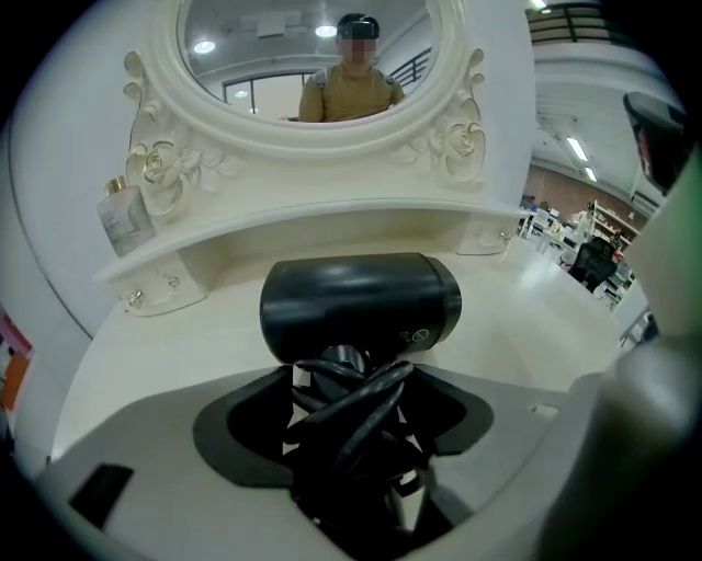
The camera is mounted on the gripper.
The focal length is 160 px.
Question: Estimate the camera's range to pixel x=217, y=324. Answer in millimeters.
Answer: Roughly 166 mm

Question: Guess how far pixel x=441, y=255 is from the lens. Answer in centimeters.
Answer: Roughly 25.3 cm

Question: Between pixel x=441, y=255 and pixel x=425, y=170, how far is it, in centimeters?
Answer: Roughly 16.0 cm

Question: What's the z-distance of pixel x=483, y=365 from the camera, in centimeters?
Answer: Roughly 13.0 cm

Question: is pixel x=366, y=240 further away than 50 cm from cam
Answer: No

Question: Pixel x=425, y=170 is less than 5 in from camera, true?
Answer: No

